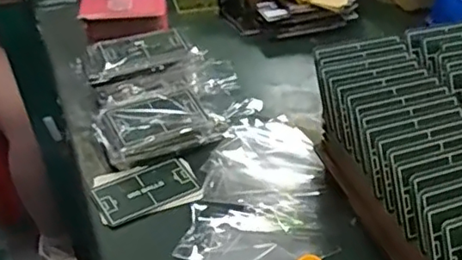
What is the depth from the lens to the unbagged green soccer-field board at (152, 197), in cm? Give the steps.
Opposite edges: (95, 207), (194, 174)
Actual size across the line of sight ≈ 9.2 cm
Apparent size = √((194 − 95)² + (207 − 174)²) = 104 px
Focal length ≈ 570 px
Distance from the camera = focal length × actual size / apparent size = 570 × 9.2 / 104 = 50.4 cm
